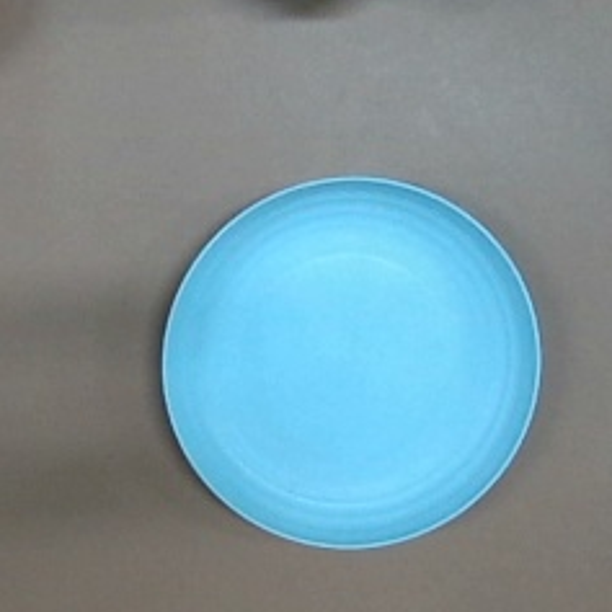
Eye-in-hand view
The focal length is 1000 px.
Question: 50 centimeters wide hole, the blue plate pass or not
a: Yes
b: No
Answer: a

Question: i need the depth for the blue plate
a: 97.4 centimeters
b: 54.5 centimeters
Answer: b

